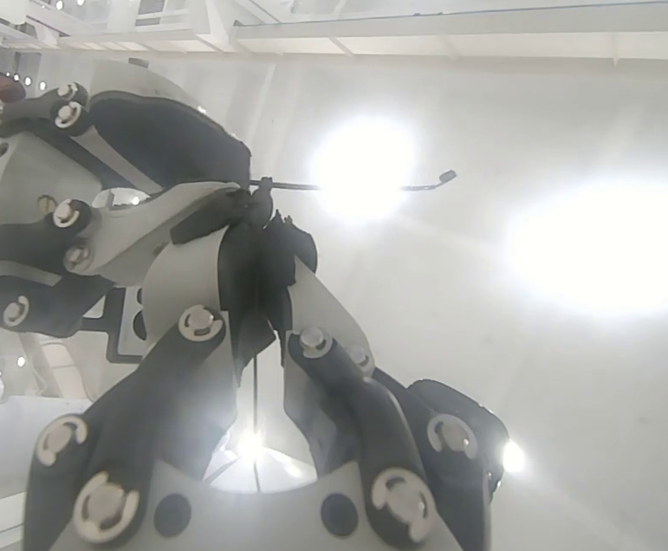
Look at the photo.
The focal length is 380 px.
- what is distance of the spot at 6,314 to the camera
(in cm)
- Depth: 11 cm.
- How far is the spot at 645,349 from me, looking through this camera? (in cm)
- Around 219 cm.
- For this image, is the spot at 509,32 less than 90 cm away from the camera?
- no
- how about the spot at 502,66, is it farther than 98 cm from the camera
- yes
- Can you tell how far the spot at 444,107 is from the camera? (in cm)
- Approximately 270 cm.
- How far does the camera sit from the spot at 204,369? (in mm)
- About 87 mm.
